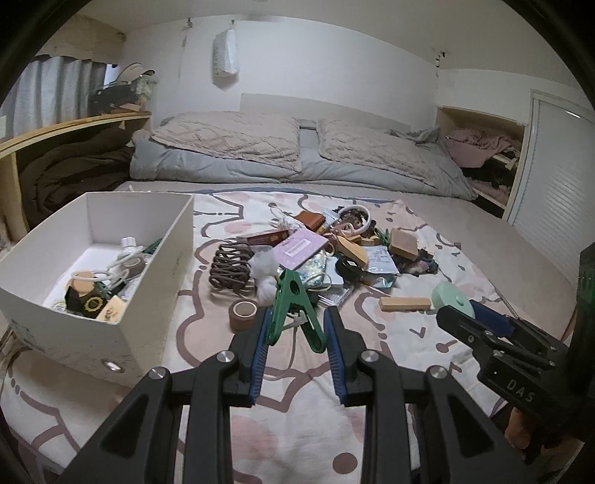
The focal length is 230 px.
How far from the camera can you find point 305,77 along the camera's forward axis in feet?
3.428

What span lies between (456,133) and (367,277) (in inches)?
61.47

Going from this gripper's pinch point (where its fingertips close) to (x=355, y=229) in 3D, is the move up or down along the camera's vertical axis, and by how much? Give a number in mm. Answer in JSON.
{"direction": "up", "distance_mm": 92}

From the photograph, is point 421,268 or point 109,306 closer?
point 109,306

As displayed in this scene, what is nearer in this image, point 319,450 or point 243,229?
point 319,450

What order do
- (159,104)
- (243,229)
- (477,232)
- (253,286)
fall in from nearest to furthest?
(253,286) → (243,229) → (477,232) → (159,104)

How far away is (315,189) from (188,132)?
1.980 feet

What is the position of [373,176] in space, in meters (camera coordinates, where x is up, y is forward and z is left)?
(0.378, 1.005, -0.377)

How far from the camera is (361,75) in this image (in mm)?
1065

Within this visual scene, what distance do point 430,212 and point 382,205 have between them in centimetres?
27.2

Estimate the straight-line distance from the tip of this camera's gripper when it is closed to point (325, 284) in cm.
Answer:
22.2

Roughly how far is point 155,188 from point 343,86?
1.199m

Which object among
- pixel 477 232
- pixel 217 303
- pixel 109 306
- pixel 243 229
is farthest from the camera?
pixel 477 232

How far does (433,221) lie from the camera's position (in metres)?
0.743

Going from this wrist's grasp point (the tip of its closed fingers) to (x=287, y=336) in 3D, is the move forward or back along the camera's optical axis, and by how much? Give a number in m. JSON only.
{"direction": "forward", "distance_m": 0.143}

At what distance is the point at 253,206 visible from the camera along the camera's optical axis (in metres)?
0.608

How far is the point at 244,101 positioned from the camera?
42.20 inches

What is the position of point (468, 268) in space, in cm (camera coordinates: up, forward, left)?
(-3.2, 44.4, -42.4)

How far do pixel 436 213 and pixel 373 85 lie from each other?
0.965 metres

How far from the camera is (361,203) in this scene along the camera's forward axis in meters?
0.710

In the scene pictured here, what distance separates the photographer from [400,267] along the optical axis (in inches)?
16.79

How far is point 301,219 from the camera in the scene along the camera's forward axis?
51.7 cm

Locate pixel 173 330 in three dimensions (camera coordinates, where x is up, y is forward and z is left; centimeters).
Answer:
(-9.6, 25.4, 15.6)

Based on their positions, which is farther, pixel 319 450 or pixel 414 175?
pixel 414 175

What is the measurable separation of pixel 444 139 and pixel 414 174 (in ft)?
2.104

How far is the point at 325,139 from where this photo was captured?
1.034 metres

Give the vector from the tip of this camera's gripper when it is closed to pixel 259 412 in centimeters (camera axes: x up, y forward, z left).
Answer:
(-11.8, 5.3, 3.5)
